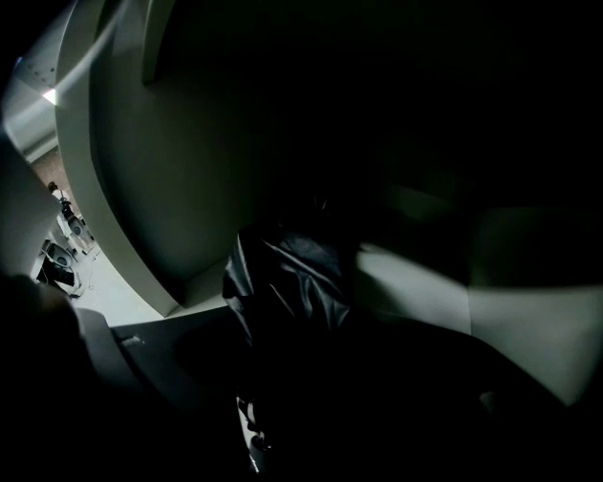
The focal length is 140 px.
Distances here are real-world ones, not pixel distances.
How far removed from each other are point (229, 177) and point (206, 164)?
2.8cm

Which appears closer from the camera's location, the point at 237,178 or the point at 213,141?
the point at 213,141

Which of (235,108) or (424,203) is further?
(424,203)

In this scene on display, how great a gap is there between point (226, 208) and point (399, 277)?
215mm

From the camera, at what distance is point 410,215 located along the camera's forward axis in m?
0.258

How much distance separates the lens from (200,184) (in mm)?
113

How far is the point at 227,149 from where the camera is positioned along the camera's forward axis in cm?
12.0

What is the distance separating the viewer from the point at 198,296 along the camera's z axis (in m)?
0.121

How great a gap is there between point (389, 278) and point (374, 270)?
0.020 metres

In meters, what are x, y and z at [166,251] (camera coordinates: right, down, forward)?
(-0.126, 0.011, 0.106)

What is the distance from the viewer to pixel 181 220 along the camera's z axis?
4.29 inches

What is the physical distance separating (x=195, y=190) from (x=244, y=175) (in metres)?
0.056

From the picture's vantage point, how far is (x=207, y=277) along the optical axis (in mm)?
139

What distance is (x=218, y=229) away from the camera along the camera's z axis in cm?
14.6

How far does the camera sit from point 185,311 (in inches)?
4.37

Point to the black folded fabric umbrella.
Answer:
(292, 282)

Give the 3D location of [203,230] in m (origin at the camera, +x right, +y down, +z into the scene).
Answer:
(-0.102, -0.010, 0.132)

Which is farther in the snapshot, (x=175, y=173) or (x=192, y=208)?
(x=192, y=208)
